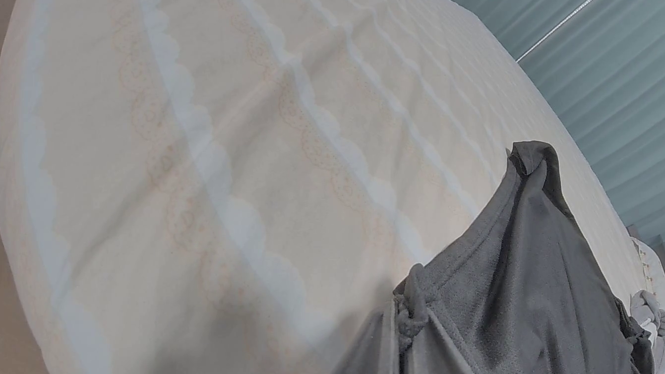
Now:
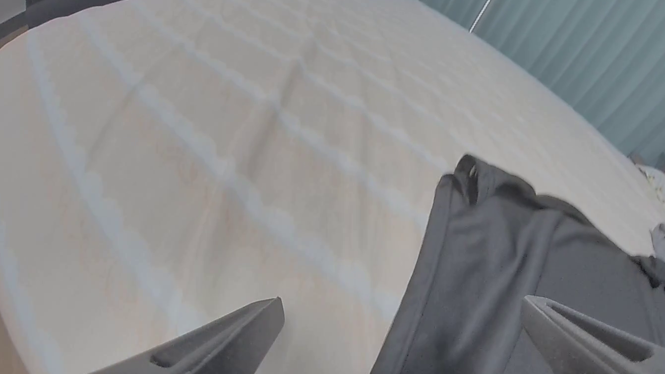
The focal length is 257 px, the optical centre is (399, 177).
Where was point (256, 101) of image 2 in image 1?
[330, 25]
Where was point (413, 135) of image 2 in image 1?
[455, 112]
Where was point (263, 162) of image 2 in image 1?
[325, 70]
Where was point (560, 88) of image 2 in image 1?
[582, 143]
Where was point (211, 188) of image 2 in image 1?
[274, 68]
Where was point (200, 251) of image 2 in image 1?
[245, 110]
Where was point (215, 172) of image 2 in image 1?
[280, 58]
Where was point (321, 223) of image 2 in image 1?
[363, 138]
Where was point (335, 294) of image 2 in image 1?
[360, 201]
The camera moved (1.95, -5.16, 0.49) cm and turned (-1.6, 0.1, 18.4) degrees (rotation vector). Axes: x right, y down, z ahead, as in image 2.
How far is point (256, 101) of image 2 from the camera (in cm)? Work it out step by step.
In image 1: (330, 25)
Lens distortion: too large to triangulate
Depth by eye ≈ 20.3 cm
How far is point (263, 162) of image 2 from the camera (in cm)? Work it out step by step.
In image 1: (325, 70)
Lens distortion: too large to triangulate
Depth by eye ≈ 17.1 cm
